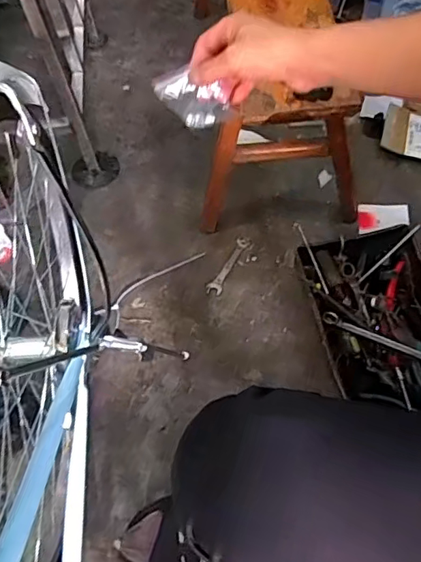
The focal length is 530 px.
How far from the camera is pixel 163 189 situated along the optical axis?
1163 mm

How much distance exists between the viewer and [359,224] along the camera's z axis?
1.085 meters

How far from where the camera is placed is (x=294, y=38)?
473 mm

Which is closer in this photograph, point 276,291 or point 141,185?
point 276,291

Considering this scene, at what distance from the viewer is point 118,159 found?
1229mm

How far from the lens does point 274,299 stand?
98.1 cm

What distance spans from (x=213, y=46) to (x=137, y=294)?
56.7cm

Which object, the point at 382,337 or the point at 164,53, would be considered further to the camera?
the point at 164,53

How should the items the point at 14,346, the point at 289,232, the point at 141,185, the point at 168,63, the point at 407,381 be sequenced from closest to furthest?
1. the point at 14,346
2. the point at 407,381
3. the point at 289,232
4. the point at 141,185
5. the point at 168,63

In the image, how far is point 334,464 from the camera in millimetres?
305

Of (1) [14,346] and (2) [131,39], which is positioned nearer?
(1) [14,346]

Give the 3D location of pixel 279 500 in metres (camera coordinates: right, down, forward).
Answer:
(0.039, 0.122, 0.298)

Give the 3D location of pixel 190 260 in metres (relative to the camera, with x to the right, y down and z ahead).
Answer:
(-0.038, -0.041, 1.040)

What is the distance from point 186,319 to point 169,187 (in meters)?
0.335

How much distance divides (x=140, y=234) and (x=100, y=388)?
33.4cm

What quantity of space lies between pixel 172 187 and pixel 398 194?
1.590ft

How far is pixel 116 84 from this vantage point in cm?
138.5

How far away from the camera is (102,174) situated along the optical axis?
1196 millimetres

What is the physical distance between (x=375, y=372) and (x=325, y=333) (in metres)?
0.097

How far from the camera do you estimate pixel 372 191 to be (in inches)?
43.40

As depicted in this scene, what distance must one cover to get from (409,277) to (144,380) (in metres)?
0.496

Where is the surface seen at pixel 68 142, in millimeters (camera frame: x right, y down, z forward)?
(-294, -290, 1104)

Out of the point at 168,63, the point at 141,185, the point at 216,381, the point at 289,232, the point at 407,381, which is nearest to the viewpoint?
the point at 407,381
